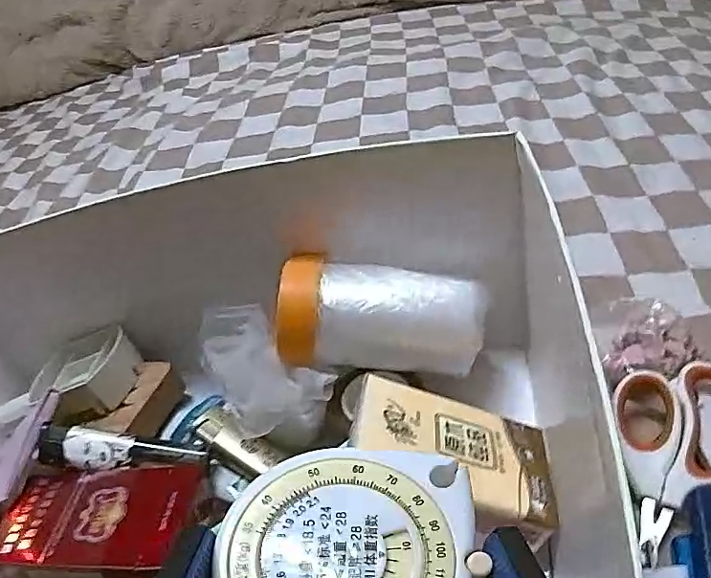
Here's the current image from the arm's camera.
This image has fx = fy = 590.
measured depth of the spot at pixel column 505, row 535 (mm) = 103
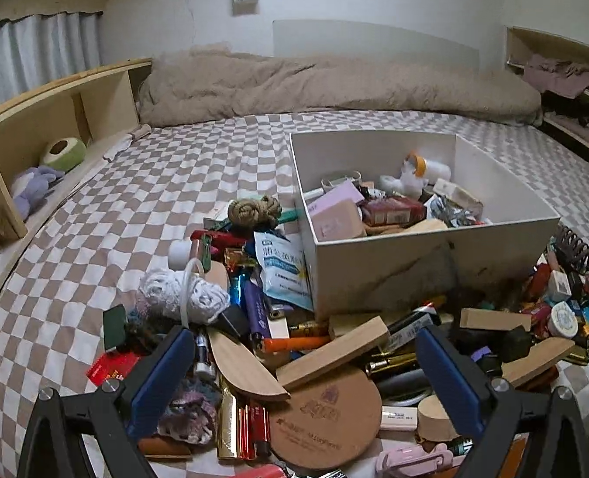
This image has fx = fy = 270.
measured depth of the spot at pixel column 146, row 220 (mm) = 416
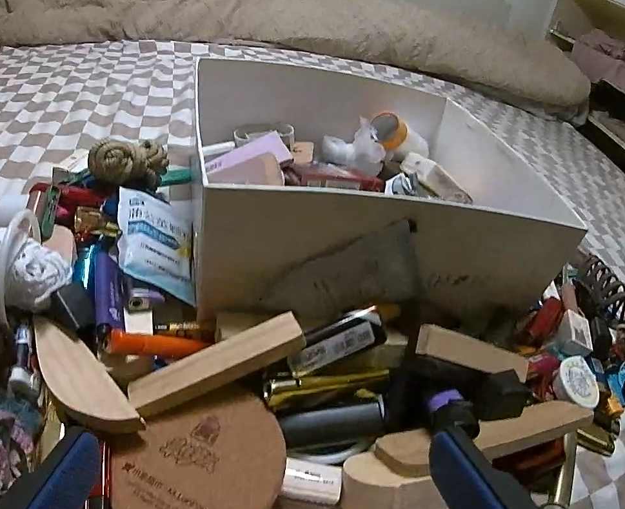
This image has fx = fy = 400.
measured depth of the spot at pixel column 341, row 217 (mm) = 211
